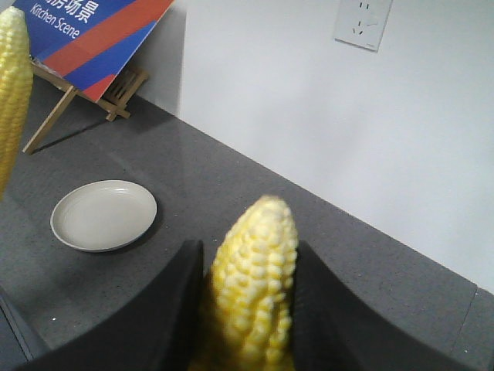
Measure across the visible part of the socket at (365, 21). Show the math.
Actual span ≈ 8.7 cm
Opposite edges: (338, 14), (384, 26)
Span in pixels = √((384 − 338)² + (26 − 14)²) = 48 px
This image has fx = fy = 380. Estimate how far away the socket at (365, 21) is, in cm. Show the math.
Distance = focal length × actual span / span in pixels = 380 × 8.7 / 48 = 68.9 cm
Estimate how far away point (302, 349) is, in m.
0.06
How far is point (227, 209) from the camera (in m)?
0.79
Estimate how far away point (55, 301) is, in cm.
59.1
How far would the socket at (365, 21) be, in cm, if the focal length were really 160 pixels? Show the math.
Distance = focal length × actual span / span in pixels = 160 × 8.7 / 48 = 29.0 cm
